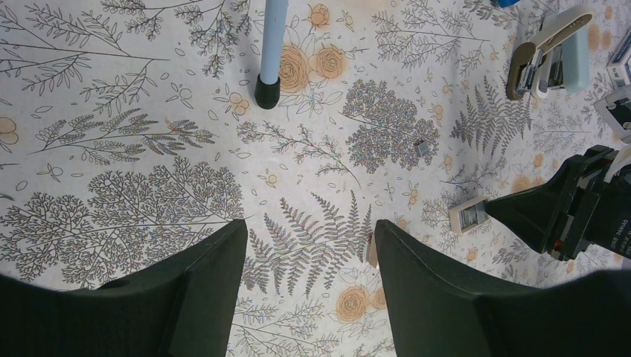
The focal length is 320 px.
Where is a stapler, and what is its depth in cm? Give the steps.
Location: (548, 65)
Edges: (515, 49), (588, 55)
Apparent size = √((588 - 515)² + (55 - 49)²) = 73 px
Actual size ≈ 8.3 cm
Depth = focal length × actual size / apparent size = 320 × 8.3 / 73 = 36.4 cm
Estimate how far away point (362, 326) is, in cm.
34.2
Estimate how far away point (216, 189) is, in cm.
25.4
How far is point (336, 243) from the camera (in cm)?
31.3
